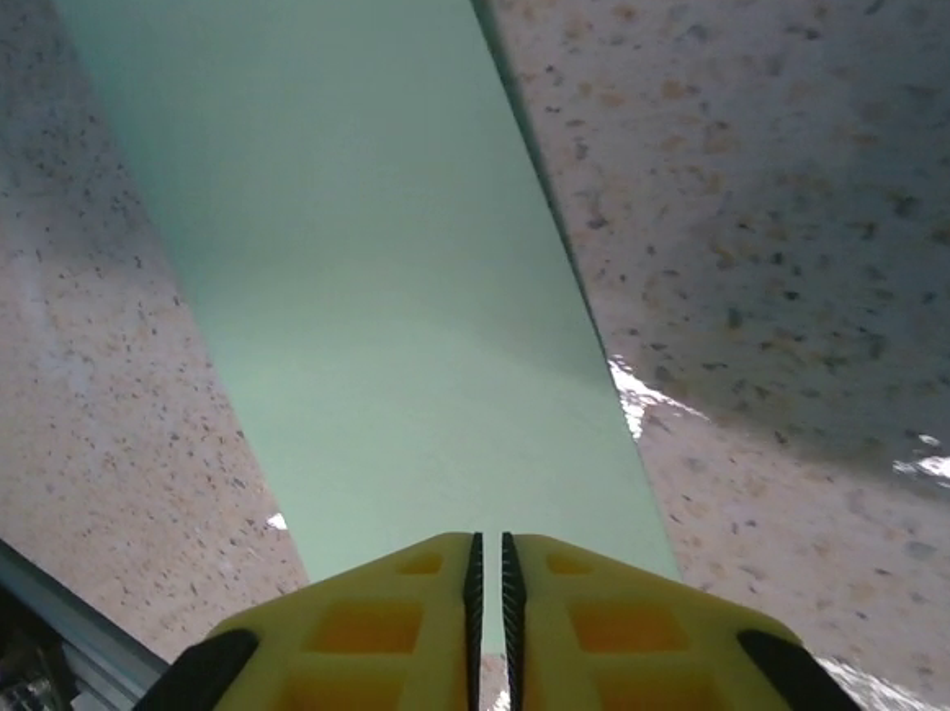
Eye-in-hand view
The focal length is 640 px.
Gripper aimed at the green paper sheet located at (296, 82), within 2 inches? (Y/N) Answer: N.
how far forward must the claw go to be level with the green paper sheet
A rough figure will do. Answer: 3 inches.
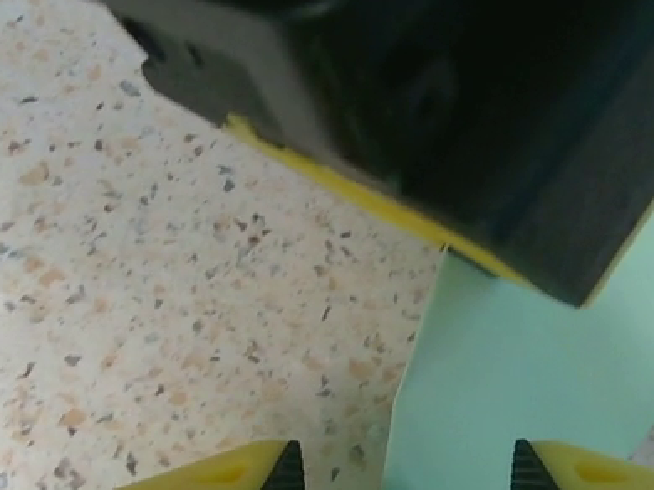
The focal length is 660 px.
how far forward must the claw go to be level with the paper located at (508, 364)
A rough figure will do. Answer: 2 inches.
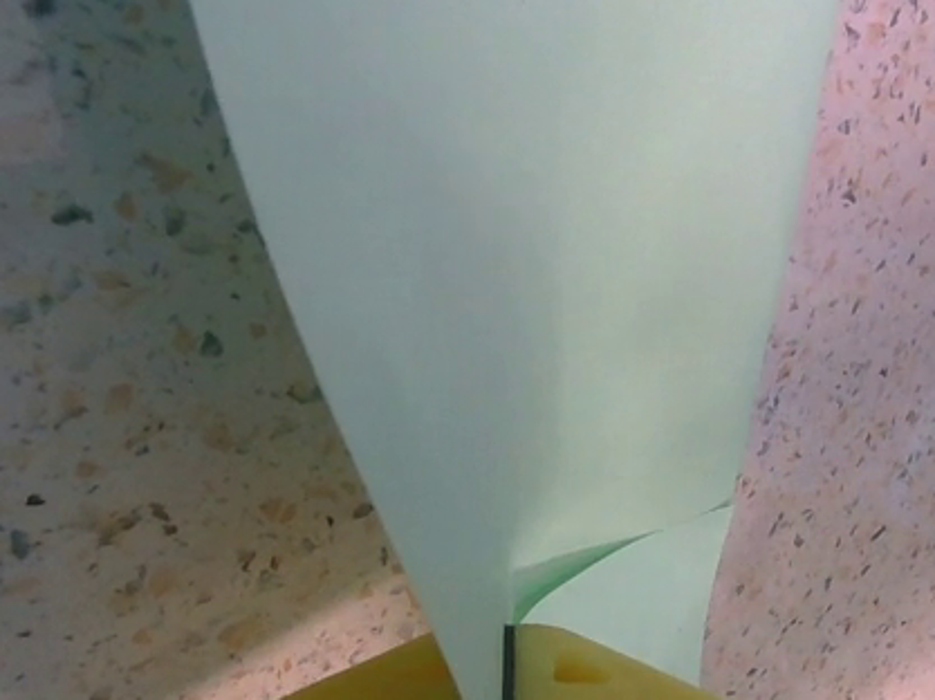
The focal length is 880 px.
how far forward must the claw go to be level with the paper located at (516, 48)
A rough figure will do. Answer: 1 inch.
